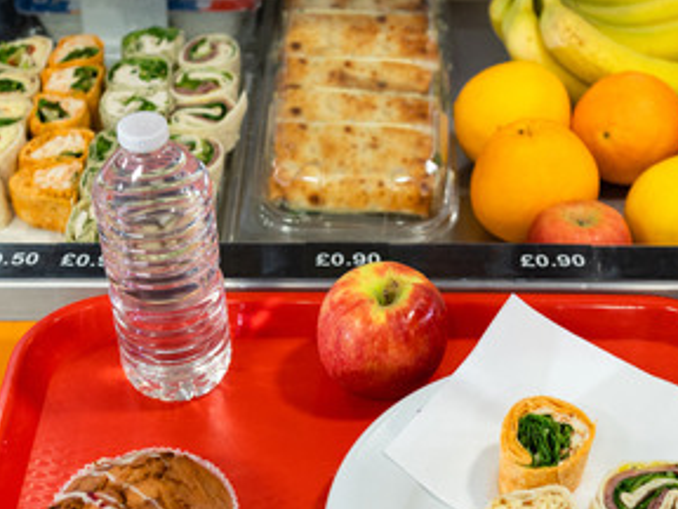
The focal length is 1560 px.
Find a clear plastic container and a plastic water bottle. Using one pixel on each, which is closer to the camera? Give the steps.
Clear plastic container: pixel (359, 95), depth ≈ 105.6 cm
Plastic water bottle: pixel (163, 262), depth ≈ 82.1 cm
Depths: 82.1 < 105.6
Closer: plastic water bottle
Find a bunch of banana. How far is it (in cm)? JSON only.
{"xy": [634, 31], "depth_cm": 115.6}
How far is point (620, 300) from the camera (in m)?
0.875
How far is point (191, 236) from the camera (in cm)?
82.4
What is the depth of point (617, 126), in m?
1.002
